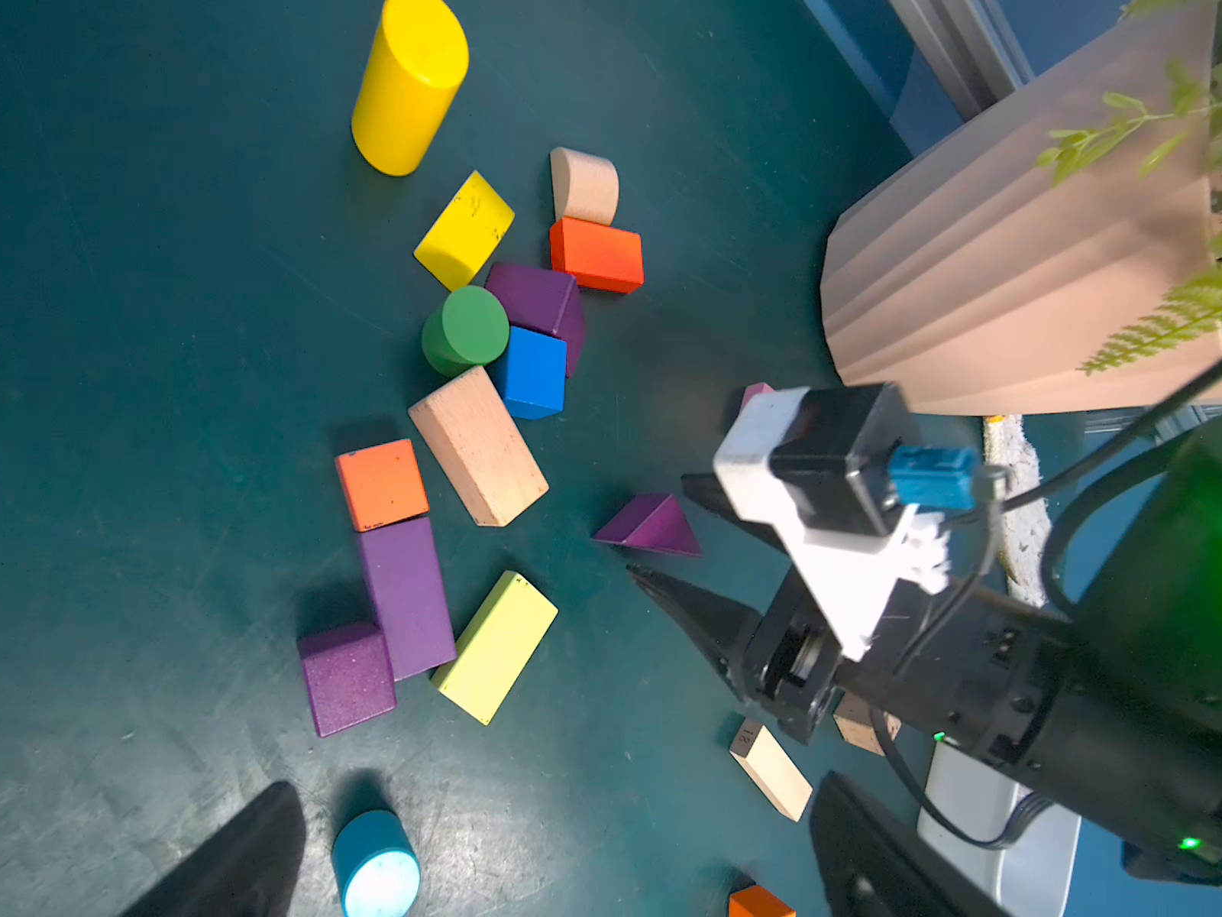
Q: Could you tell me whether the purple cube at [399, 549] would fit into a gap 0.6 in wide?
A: No
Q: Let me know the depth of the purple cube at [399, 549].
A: 21.2 cm
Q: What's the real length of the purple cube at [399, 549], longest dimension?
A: 5.9 cm
